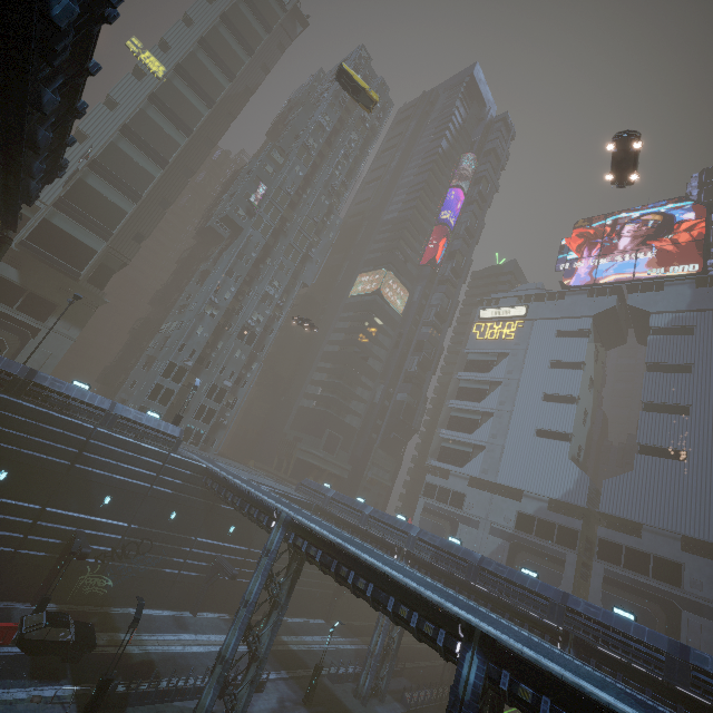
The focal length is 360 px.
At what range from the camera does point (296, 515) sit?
2334 cm

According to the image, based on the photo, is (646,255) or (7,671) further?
(646,255)

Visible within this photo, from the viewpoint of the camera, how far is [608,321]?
60375 millimetres

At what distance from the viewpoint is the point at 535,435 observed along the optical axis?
55.5m

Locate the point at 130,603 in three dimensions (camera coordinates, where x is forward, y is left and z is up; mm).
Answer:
(29000, 18352, -20073)

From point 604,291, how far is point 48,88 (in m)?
71.7

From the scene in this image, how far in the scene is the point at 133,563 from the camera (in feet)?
94.7

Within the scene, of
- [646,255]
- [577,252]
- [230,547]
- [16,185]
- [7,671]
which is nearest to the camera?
[16,185]

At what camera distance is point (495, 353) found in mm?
67688

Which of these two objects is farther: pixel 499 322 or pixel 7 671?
pixel 499 322

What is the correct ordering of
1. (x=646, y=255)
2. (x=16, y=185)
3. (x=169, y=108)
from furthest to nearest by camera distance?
(x=646, y=255), (x=169, y=108), (x=16, y=185)

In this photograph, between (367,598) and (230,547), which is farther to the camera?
(230,547)

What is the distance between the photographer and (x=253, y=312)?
51.2 metres

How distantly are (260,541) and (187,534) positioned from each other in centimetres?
785

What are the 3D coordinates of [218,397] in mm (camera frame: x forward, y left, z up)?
(48062, 18549, -5482)

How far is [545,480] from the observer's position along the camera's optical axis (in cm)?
5128

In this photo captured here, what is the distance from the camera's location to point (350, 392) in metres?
66.2

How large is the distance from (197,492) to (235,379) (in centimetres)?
1964

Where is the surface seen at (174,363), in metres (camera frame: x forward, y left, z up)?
(44.06, 22.51, -0.90)

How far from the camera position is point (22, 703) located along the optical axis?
17328 millimetres

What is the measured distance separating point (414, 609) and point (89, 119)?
58.3 meters

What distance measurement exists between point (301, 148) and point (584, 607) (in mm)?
64130

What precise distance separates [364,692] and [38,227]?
53.6 metres
